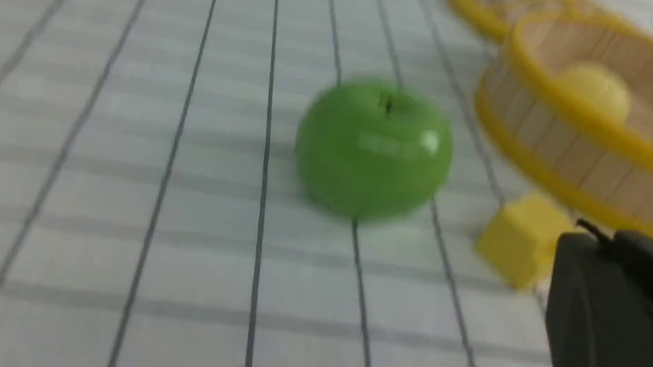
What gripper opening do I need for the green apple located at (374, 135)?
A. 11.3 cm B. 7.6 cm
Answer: B
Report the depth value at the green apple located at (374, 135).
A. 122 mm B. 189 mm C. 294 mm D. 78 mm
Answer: C
